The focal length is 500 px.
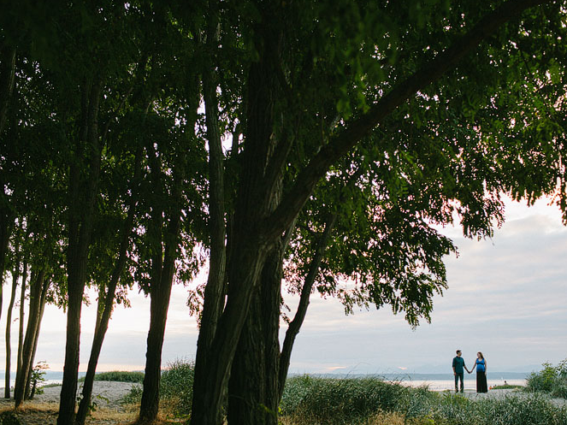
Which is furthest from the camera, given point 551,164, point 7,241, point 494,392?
point 494,392

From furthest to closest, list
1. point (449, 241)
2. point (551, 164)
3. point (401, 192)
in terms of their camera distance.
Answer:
point (449, 241) > point (551, 164) > point (401, 192)

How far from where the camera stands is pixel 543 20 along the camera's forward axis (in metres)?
4.53

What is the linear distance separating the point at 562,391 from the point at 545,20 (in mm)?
12463

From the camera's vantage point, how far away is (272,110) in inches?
191

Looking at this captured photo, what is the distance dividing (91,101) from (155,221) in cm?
221

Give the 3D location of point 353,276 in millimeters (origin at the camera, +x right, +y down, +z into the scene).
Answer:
(1635, 1492, 11651)

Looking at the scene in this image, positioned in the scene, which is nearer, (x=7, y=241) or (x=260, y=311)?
(x=260, y=311)

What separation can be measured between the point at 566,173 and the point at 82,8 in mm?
5564

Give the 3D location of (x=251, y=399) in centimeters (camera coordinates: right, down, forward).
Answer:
(-32, 193, 520)

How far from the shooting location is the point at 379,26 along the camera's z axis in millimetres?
2457

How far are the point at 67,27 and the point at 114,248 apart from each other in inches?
239

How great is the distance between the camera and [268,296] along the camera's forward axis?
5.64 meters

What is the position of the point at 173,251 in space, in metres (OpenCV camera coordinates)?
(-1.94, 0.69, 8.97)

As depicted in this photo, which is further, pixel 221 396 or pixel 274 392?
pixel 274 392

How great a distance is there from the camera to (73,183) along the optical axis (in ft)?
26.4

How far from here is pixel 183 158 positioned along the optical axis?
27.9 feet

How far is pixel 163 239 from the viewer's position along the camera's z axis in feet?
31.1

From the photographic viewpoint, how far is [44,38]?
2199 millimetres

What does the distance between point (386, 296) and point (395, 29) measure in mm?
9131

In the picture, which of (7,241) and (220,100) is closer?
(220,100)

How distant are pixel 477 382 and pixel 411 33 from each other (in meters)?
13.8

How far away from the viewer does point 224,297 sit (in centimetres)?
759
